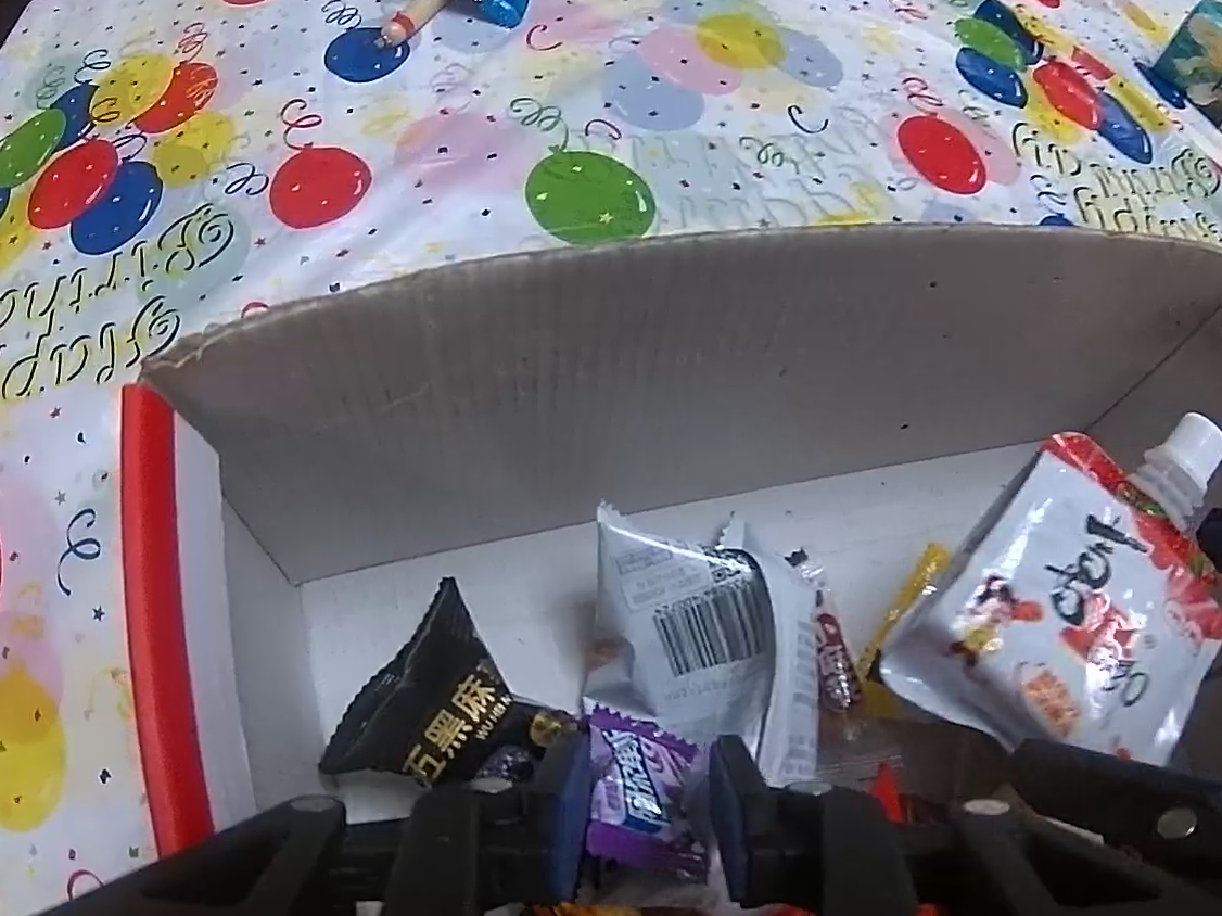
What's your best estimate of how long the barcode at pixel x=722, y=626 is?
It's 2.6 centimetres long.

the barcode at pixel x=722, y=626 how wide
That'd be about 1.8 centimetres.

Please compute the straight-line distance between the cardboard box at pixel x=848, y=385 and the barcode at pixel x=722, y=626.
approx 6.8 centimetres

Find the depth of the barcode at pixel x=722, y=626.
Depth: 18.8 centimetres.

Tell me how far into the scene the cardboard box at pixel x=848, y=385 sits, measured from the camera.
The cardboard box at pixel x=848, y=385 sits about 19.6 centimetres away.

